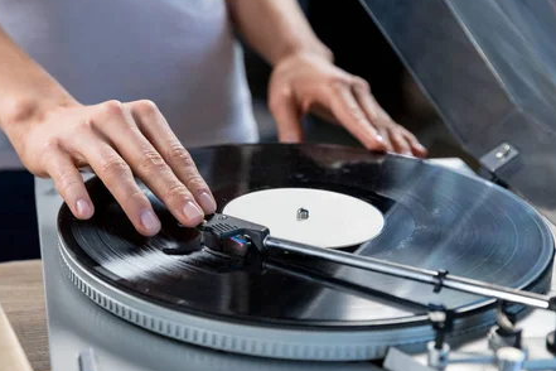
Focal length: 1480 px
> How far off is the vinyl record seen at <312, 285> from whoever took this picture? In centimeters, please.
84.1 centimeters
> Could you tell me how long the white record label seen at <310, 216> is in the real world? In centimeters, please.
10.2 centimeters
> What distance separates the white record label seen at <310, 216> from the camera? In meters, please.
0.952 meters
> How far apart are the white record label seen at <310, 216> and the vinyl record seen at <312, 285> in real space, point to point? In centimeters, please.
11.7 centimeters
